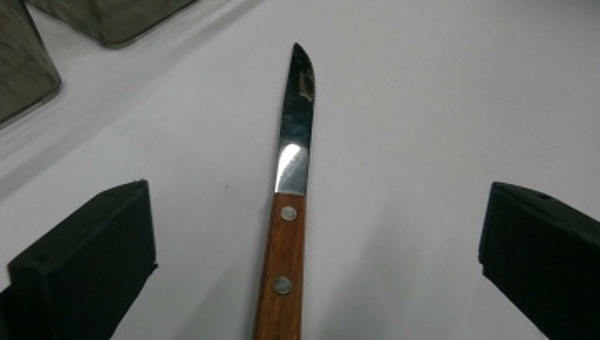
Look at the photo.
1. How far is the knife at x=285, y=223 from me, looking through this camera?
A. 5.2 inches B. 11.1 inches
A. 5.2 inches
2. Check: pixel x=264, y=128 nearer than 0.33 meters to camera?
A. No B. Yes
B. Yes
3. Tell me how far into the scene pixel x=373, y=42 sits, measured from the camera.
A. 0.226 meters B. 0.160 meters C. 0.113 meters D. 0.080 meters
A. 0.226 meters
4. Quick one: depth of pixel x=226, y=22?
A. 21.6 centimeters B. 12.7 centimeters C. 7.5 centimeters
A. 21.6 centimeters
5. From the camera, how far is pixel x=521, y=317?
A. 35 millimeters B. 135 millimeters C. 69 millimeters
B. 135 millimeters
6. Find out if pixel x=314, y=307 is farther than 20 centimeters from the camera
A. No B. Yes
A. No
